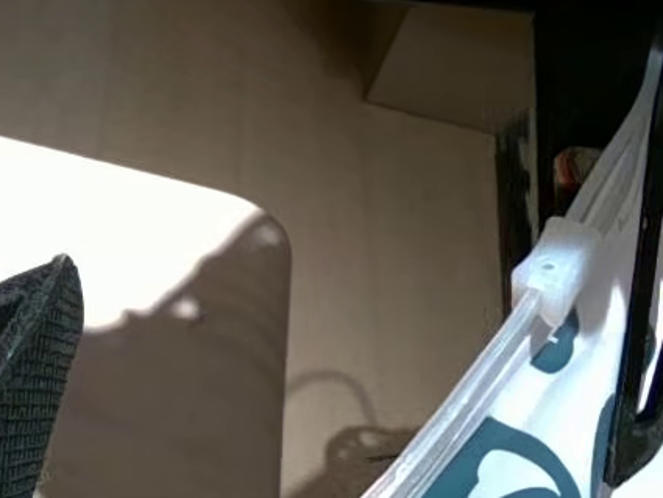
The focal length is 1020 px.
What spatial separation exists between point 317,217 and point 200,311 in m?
1.202

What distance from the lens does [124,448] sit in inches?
13.56

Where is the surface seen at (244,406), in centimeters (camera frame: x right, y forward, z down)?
(-3.2, 37.2, 5.8)

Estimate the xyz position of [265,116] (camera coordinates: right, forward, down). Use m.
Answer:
(-0.106, 1.687, -0.215)

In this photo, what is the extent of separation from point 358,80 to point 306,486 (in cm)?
81.6

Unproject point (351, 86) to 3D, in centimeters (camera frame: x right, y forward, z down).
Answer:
(3.7, 181.2, -28.3)

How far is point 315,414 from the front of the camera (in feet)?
4.482

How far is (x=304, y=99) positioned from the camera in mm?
1749

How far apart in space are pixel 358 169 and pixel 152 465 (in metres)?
1.364

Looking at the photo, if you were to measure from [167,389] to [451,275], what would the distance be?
1.278 metres

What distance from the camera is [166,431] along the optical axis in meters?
0.354

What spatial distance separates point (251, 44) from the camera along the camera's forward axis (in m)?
1.786

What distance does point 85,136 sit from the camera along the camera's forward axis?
4.986ft

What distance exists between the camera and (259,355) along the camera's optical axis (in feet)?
1.282

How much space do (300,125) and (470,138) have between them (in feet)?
1.090

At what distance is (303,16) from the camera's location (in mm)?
1886

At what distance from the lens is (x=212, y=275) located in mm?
406

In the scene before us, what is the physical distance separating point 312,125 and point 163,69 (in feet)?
0.841
